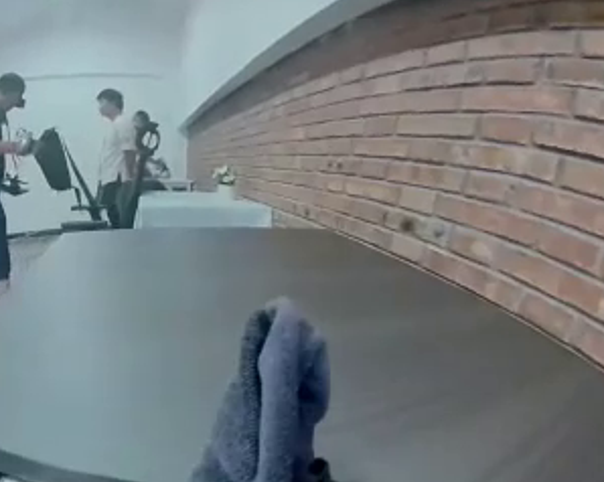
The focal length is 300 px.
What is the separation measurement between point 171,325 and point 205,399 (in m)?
0.130

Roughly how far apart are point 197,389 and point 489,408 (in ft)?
0.884

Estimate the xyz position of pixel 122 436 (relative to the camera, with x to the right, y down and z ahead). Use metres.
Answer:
(-0.120, 0.123, 0.154)

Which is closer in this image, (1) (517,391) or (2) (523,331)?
(1) (517,391)

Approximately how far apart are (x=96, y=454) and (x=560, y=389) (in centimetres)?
47.1

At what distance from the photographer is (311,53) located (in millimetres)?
1208

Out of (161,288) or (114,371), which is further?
(161,288)

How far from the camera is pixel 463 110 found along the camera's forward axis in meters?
0.641

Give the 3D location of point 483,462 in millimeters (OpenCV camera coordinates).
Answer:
(142, 154, 172)

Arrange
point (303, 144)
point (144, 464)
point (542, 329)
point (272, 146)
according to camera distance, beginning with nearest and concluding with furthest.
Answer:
point (144, 464)
point (542, 329)
point (303, 144)
point (272, 146)

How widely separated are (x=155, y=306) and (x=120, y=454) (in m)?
0.222

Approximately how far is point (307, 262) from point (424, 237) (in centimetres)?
29.6

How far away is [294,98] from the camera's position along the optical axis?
52.43 inches

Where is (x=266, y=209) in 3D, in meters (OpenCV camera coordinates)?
(-0.167, -0.152, 1.492)

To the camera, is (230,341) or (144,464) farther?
(230,341)

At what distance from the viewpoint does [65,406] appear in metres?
0.166

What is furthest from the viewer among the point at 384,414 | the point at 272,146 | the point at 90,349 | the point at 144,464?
the point at 272,146

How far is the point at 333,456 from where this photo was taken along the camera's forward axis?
168 mm

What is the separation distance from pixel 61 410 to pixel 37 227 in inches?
180.95

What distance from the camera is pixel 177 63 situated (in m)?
3.751

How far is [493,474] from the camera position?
6.32 inches

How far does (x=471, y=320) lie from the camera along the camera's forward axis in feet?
1.464

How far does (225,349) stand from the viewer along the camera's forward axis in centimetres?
27.9
